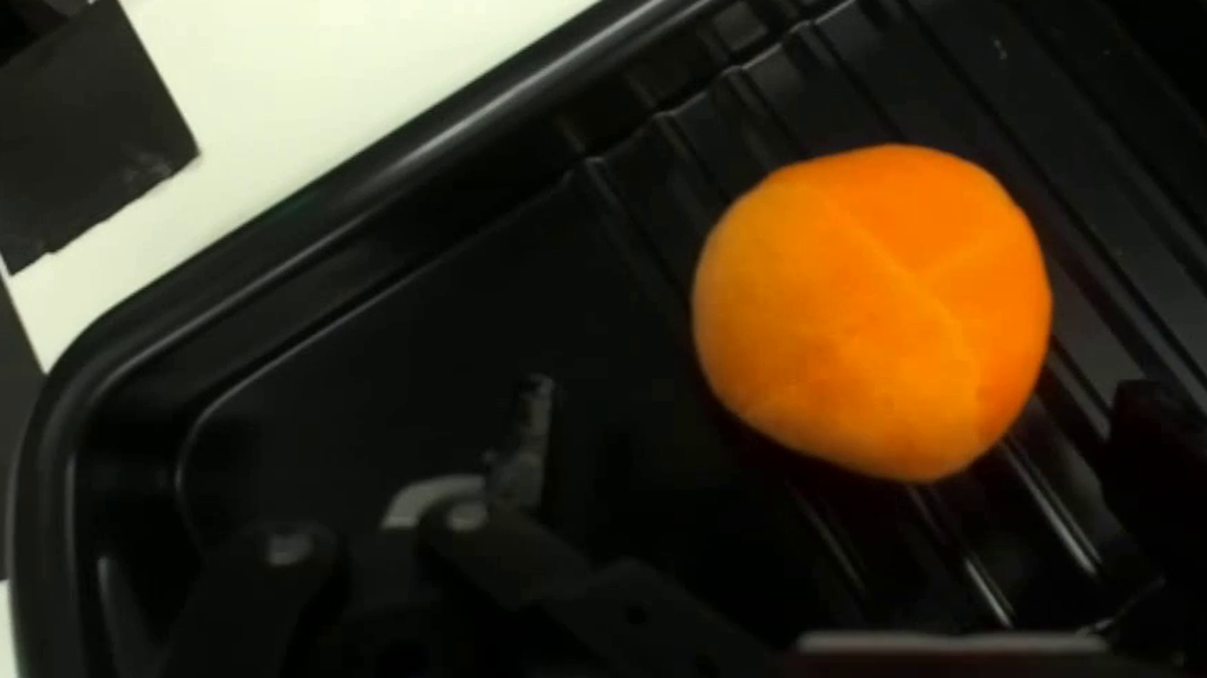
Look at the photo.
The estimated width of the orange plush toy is 5.6 cm.
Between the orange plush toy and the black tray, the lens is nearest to the orange plush toy.
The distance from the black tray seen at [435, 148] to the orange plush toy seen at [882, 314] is 8.5 cm.
